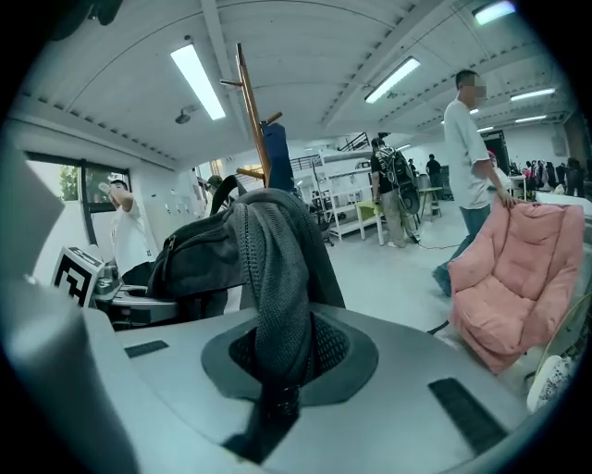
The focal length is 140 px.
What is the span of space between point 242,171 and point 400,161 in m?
2.19

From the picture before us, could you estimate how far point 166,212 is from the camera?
176.0cm

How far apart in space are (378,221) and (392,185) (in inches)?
24.61

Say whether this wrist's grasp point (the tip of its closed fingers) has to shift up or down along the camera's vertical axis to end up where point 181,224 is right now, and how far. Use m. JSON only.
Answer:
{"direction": "up", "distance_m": 0.236}

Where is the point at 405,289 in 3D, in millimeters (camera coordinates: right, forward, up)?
(1137, 1164, -561)

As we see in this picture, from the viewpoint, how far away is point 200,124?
1773 millimetres

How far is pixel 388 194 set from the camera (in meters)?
1.75

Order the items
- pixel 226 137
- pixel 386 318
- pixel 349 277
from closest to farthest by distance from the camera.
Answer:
pixel 386 318
pixel 349 277
pixel 226 137

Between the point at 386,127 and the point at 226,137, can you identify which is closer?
the point at 226,137

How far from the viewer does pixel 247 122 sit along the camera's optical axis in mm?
2233

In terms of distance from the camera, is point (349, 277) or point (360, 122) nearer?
point (349, 277)

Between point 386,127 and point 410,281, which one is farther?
point 386,127

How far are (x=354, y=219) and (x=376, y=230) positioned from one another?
0.76 m

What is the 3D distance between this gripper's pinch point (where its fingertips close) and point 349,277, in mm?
1805

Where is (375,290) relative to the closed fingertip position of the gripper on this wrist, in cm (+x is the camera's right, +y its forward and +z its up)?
(86.8, 122.1, -54.4)

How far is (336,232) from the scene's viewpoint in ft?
10.69

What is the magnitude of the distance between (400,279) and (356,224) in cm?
201.6

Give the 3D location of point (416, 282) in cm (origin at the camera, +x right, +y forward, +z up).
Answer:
(129.9, 117.1, -51.3)

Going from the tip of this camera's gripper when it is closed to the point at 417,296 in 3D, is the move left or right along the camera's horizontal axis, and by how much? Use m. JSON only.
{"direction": "right", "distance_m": 1.179}

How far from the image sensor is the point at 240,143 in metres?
2.80

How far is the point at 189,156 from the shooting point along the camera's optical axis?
2.64 metres

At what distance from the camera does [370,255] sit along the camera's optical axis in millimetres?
2007

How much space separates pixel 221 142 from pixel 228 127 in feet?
1.84

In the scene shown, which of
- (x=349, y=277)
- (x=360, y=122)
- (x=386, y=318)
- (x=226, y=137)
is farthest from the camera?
(x=360, y=122)

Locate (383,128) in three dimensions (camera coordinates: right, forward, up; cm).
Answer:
(267.3, 319.9, 323.0)

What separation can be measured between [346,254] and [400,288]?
1.16 m

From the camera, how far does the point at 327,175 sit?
2734 mm
